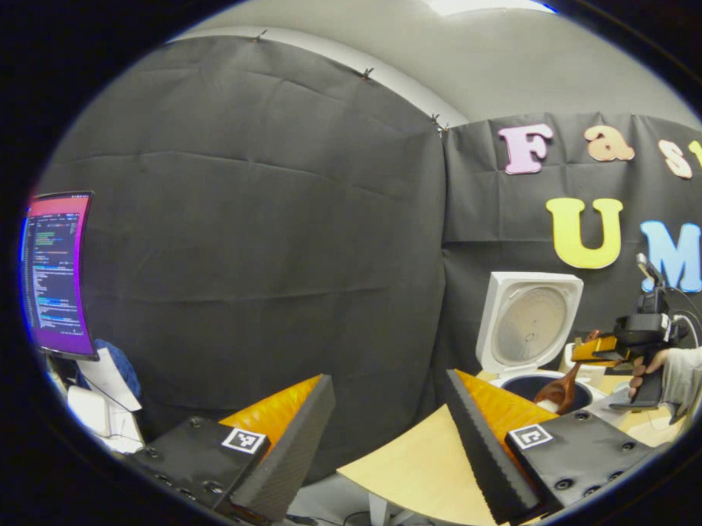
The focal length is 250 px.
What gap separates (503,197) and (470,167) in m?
0.312

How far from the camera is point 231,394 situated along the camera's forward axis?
56.9 centimetres

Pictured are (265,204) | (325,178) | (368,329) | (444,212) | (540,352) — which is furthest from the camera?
(444,212)

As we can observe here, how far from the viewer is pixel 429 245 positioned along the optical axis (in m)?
1.154

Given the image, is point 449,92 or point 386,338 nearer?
point 386,338

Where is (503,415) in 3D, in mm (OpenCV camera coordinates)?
(66, 79, 73)

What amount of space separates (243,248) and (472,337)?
1.063 metres

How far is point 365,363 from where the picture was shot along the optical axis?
35.10 inches

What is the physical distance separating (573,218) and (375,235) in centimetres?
85.8

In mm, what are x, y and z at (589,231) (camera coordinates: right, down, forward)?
(953, -163, 624)

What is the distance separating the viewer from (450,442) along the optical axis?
36.8cm

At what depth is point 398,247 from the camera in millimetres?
1013

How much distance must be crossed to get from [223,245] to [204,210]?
0.389 feet

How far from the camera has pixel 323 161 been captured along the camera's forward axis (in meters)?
0.773

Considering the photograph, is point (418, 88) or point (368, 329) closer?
point (368, 329)

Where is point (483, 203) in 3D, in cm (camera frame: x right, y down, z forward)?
(65.9, -35.1, 107.2)

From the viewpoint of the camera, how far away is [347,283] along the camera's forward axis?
0.845 metres

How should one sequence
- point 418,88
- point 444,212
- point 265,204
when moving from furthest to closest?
point 418,88, point 444,212, point 265,204

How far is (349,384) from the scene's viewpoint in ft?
2.757

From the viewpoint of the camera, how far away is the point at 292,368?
70.0 centimetres

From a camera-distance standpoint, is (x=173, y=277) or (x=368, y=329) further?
(x=368, y=329)

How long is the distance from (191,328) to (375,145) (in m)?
1.002

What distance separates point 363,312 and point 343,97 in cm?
101.3
